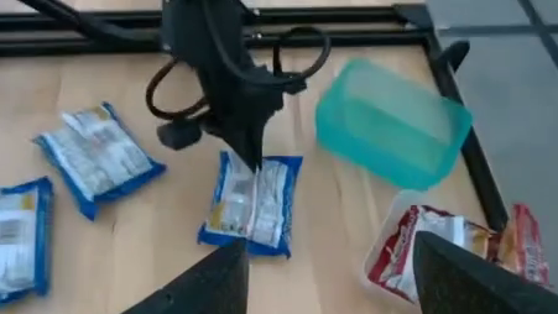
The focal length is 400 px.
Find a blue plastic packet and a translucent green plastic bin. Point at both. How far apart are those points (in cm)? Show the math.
Blue plastic packet: at (107, 167), depth: about 48.7 cm
Translucent green plastic bin: at (392, 126), depth: about 58.8 cm
Difference in the image plane: about 37.9 cm
Depth difference = 58.8 - 48.7 = 10.1 cm
Distance = sqrt(difference in the image plane^2 + depth difference^2) = sqrt(37.9^2 + 10.1^2) = 39.2 cm
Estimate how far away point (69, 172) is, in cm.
48.0
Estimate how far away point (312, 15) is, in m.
0.646
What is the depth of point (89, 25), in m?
0.557
